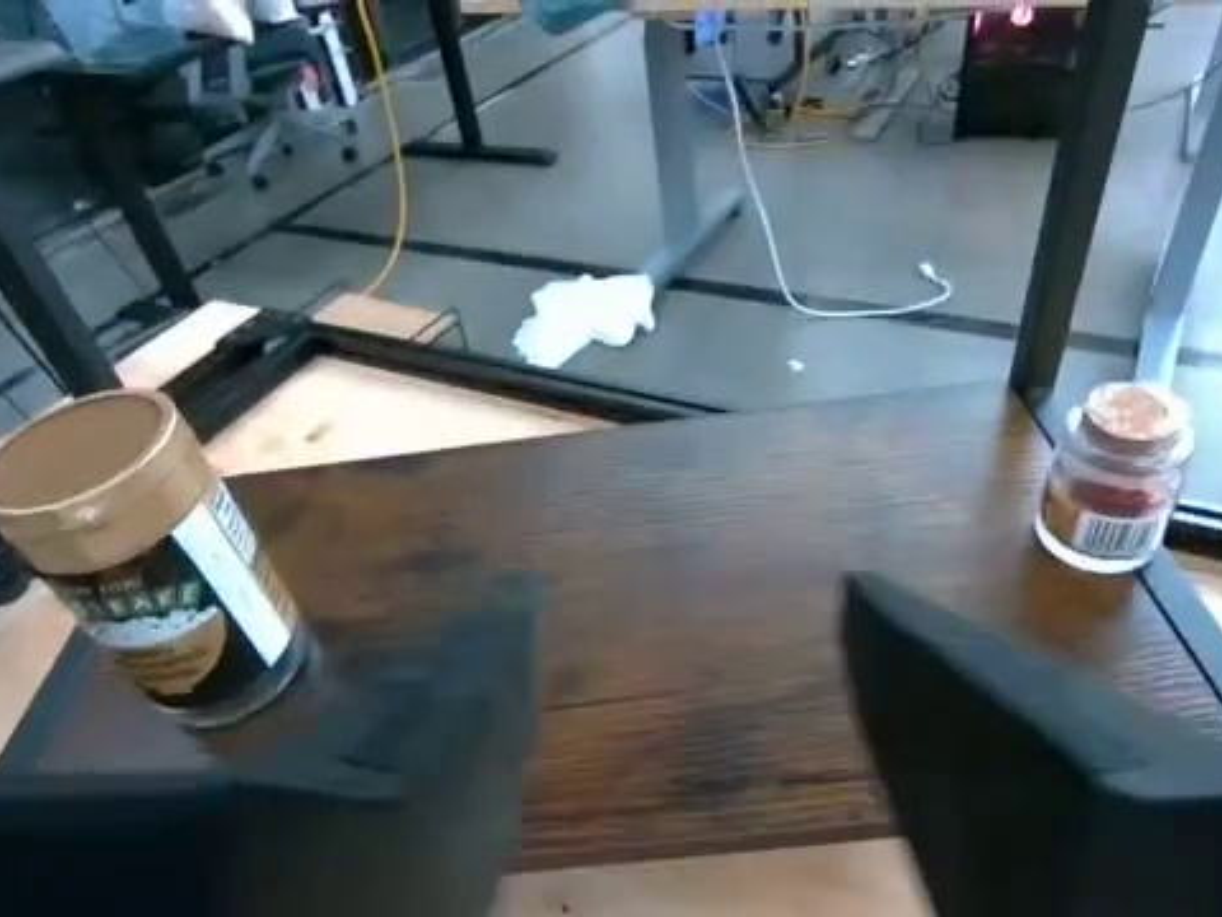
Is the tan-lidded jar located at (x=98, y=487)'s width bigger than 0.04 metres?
Yep
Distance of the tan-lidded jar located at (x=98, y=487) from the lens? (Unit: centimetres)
~22.8 centimetres
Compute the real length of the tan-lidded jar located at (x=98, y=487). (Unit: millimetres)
~118 millimetres
